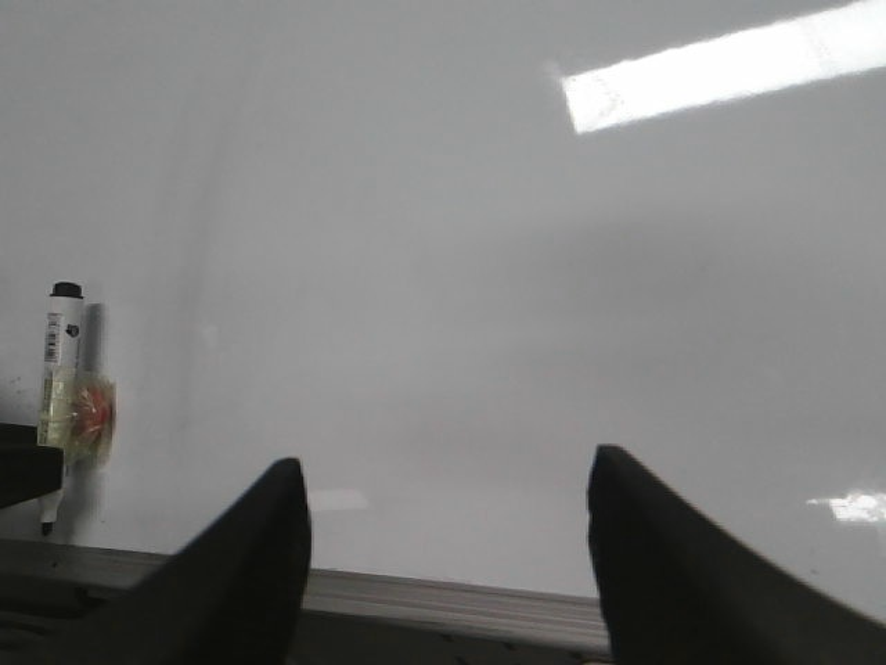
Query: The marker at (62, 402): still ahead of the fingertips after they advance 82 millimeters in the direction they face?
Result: yep
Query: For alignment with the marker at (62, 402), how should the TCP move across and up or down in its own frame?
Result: Go 15.9 centimeters left and 6.2 centimeters down.
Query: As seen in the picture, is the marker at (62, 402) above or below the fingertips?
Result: In the picture, the marker at (62, 402) is above the fingertips.
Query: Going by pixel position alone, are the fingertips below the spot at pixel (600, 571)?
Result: Nope.
